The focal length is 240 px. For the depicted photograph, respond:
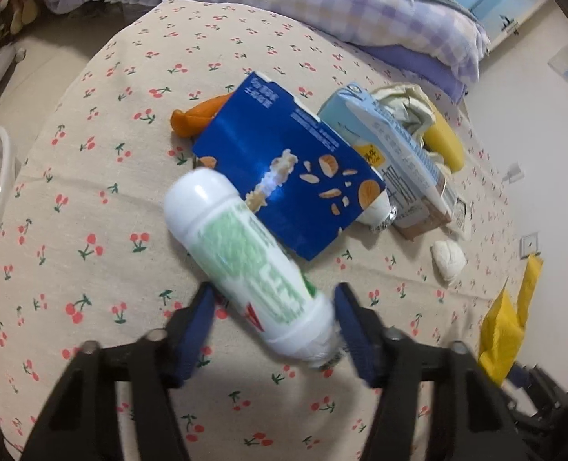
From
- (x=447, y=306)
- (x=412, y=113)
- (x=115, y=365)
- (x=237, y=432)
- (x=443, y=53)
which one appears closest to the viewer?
(x=115, y=365)

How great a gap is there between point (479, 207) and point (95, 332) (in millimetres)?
440

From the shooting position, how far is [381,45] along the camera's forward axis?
0.785 feet

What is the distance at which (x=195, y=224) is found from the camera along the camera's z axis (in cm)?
9.8

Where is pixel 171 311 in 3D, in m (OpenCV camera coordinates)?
(-0.057, 0.042, 0.110)

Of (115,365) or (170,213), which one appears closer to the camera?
(115,365)

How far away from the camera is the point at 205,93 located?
0.511 feet

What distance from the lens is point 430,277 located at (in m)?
0.183

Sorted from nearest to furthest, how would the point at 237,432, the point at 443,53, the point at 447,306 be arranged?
the point at 237,432 → the point at 447,306 → the point at 443,53

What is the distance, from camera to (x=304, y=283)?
0.106 meters

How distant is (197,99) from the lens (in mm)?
152

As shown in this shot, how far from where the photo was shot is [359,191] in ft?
0.372

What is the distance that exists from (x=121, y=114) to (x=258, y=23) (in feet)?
0.673

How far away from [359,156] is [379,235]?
0.271 feet

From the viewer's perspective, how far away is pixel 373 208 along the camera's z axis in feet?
0.462

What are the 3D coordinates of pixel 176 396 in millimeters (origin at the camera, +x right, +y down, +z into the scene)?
(-56, 88, 96)

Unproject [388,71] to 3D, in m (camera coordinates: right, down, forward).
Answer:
(0.151, -0.225, 0.267)

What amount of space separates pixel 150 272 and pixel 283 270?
0.229ft

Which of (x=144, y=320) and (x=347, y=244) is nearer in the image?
(x=144, y=320)

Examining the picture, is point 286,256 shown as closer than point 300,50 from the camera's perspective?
Yes

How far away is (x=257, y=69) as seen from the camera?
0.593ft

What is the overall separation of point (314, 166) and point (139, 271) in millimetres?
104

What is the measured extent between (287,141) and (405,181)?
88mm
